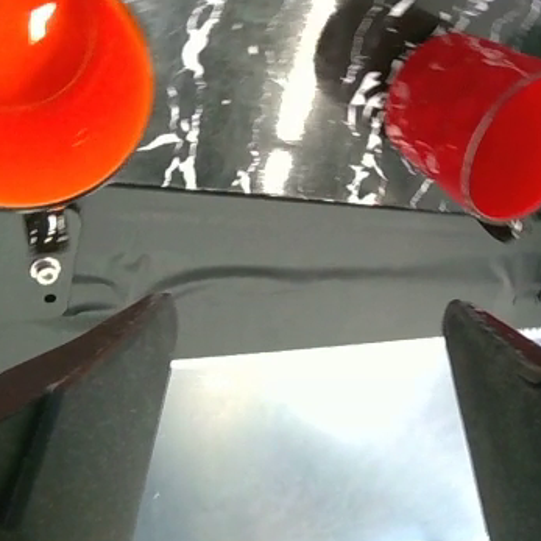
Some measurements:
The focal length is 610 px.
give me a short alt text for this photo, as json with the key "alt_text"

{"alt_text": "view between two dark gripper fingers of an orange rounded object and a red cup on a black marbled surface"}

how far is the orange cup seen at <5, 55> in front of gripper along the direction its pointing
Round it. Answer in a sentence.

The orange cup seen at <5, 55> is 14 centimeters ahead.

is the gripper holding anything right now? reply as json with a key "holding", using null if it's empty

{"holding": null}

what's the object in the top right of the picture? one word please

cup

